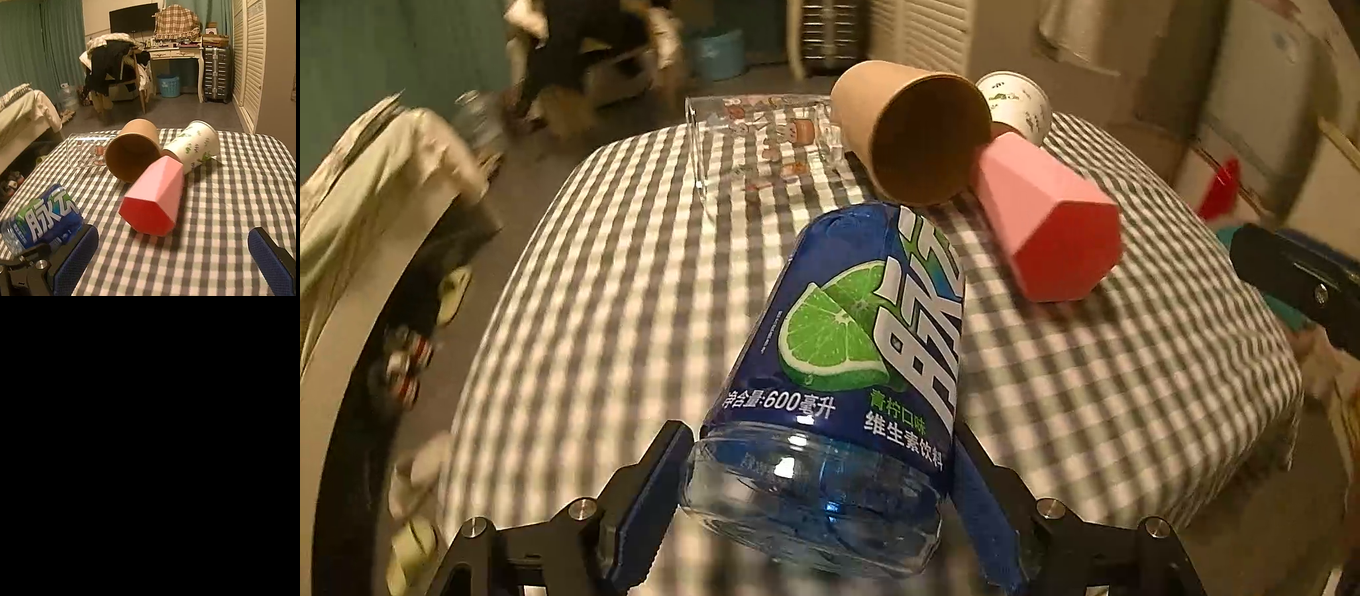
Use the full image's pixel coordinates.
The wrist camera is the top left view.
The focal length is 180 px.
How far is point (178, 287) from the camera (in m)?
0.160
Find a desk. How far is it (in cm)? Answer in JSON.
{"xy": [174, 52], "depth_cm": 172.8}
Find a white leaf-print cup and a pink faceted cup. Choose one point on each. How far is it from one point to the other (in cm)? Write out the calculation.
White leaf-print cup: at (193, 145), depth ≈ 26.7 cm
Pink faceted cup: at (155, 198), depth ≈ 17.7 cm
Offset across the image ≈ 8.2 cm
Depth offset = 26.7 - 17.7 = 9.0 cm
Straight-line distance = √(offset across the image² + depth offset²) = √(8.2² + 9.0²) = 12.2 cm
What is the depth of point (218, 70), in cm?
179.4
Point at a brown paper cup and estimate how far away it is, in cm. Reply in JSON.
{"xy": [132, 151], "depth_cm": 30.3}
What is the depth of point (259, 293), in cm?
14.2
